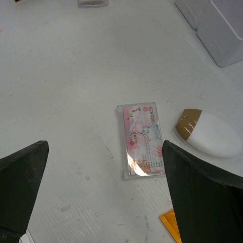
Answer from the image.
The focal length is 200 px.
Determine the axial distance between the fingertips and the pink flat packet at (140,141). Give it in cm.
Roughly 8.7 cm.
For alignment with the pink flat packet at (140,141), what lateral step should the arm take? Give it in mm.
Should be 48 mm to the right.
